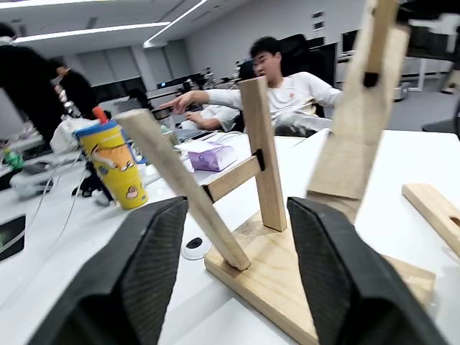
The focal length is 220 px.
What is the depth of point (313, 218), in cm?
7.0
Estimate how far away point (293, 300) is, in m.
0.23
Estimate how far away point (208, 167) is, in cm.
66.7
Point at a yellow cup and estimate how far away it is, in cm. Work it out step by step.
Location: (114, 162)
Opposite edges: (96, 168), (129, 151)
Apparent span = sqrt((129 - 96)^2 + (168 - 151)^2) = 37 px
Physical span: about 8.2 cm
Depth = focal length * physical span / apparent span = 220 * 8.2 / 37 = 48.8 cm
